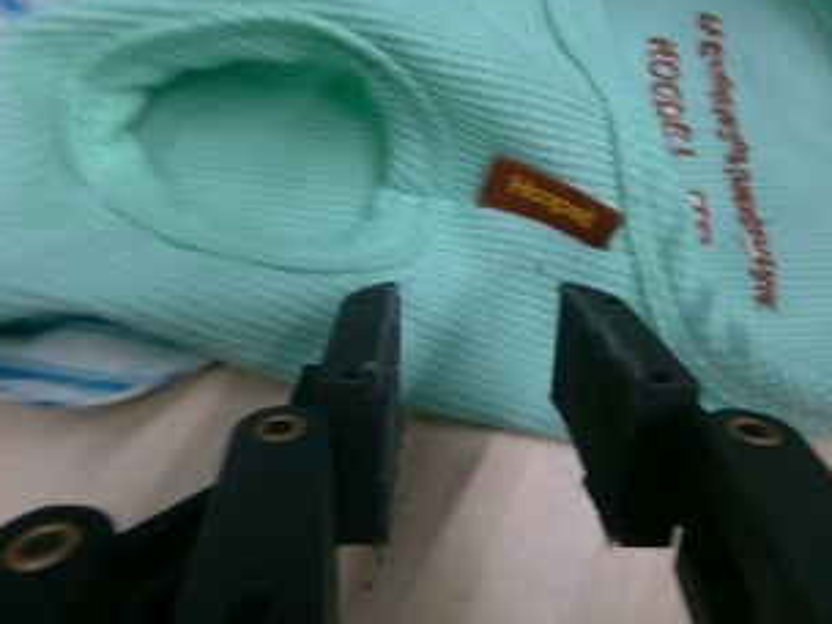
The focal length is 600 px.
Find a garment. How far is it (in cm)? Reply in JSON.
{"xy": [247, 124], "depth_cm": 11.6}
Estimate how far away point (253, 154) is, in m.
0.115
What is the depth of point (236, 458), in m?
0.062
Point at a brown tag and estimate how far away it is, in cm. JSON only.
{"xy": [526, 192], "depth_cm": 12.7}
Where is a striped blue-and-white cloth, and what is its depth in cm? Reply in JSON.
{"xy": [113, 362], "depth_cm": 11.2}
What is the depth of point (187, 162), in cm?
10.9
